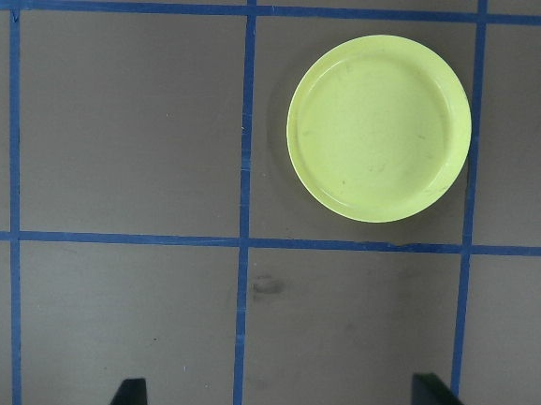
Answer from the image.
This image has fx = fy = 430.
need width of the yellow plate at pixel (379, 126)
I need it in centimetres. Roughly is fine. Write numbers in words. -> eighteen centimetres
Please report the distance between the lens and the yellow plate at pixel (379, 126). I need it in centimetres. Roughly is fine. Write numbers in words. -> forty-four centimetres
